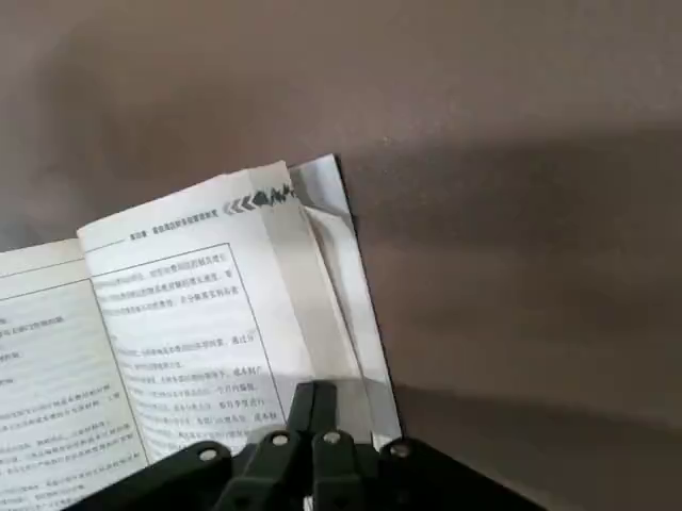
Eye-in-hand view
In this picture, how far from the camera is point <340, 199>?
Close to 5.4 inches.

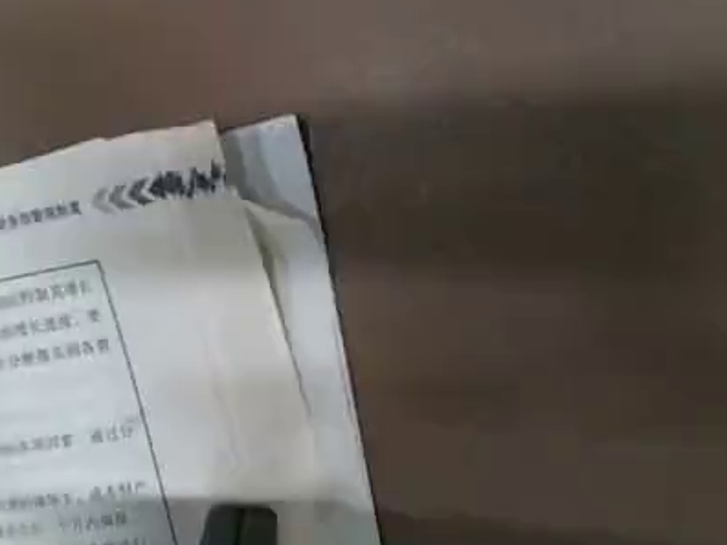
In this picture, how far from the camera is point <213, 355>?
Close to 5.7 inches.

